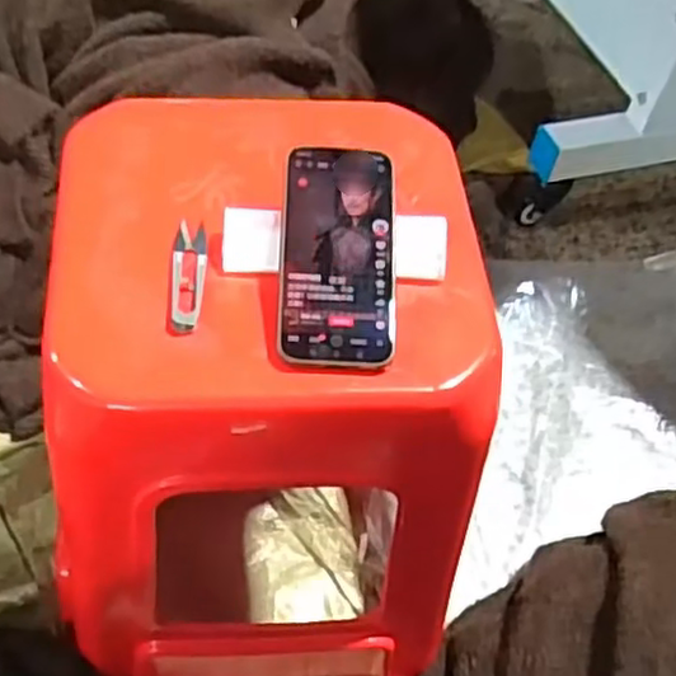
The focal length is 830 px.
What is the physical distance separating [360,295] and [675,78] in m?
0.93

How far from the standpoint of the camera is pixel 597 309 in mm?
1283

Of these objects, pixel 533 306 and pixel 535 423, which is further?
pixel 533 306

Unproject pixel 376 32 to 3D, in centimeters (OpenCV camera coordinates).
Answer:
(6.0, -48.4, 143.1)

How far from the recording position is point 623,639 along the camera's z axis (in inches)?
28.12

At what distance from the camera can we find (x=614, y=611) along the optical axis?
75.1 centimetres

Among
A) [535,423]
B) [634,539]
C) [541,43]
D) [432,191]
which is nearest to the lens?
[432,191]

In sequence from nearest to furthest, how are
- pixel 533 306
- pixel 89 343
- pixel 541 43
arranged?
pixel 89 343 < pixel 533 306 < pixel 541 43

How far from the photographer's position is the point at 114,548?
0.61m

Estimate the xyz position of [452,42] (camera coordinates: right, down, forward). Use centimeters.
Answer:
(19.0, -48.5, 148.9)

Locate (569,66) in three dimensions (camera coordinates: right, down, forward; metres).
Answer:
(0.446, -0.514, 1.727)

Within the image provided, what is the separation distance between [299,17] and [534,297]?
517 millimetres

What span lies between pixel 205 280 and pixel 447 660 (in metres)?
0.52

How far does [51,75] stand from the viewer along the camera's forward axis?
108.7 centimetres

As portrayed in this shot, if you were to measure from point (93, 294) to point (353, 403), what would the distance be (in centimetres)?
18.6

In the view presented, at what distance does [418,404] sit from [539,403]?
25.75 inches

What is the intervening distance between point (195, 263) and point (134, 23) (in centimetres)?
61.4

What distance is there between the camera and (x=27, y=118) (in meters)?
1.06

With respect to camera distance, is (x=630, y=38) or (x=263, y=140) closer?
(x=263, y=140)

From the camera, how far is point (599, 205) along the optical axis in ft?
4.85

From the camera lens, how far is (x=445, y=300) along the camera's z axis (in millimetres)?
580

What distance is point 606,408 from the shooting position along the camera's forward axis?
1.18m
